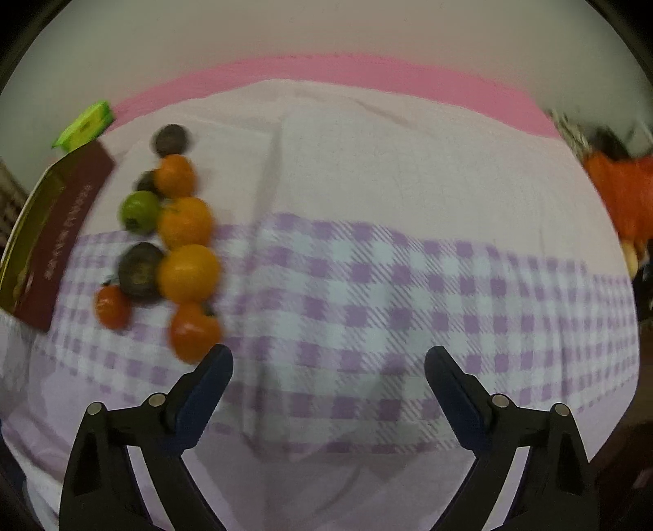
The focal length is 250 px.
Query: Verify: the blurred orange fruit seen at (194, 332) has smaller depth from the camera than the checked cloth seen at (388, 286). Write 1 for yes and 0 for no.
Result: 1
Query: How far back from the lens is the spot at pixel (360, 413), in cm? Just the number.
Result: 11.9
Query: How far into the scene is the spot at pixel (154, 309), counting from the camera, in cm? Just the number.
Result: 14.0
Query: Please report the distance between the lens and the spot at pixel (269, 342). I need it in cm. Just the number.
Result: 12.7
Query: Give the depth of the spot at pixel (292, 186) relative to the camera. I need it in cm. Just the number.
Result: 16.7
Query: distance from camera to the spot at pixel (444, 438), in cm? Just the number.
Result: 11.1
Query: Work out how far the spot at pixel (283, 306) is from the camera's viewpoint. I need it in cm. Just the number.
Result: 13.4
